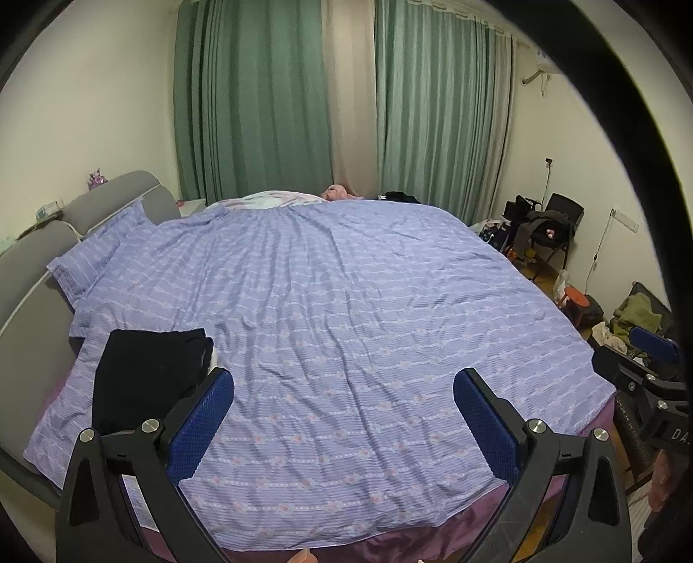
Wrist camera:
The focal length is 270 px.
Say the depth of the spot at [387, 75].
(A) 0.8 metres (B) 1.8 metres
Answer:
(B) 1.8 metres
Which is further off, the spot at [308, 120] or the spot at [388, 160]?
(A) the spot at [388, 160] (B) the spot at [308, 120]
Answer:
(A) the spot at [388, 160]
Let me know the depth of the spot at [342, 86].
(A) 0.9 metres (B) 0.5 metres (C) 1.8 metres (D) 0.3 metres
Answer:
(C) 1.8 metres
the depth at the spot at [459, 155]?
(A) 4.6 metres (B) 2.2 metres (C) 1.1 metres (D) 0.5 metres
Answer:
(B) 2.2 metres
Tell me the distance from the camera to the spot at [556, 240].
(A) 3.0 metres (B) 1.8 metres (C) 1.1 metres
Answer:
(B) 1.8 metres
